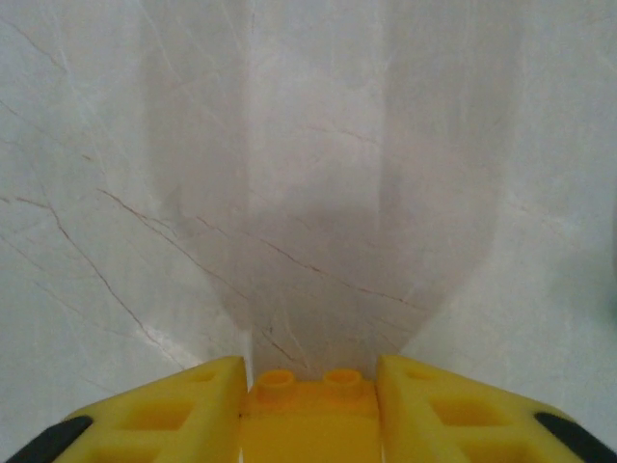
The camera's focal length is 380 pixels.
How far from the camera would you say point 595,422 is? 9.2 cm.
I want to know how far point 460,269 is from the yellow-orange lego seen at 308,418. 5.0 cm.
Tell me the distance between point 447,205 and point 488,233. 1.2 cm.
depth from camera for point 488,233 9.1 cm.
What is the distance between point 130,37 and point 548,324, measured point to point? 12.7 cm.
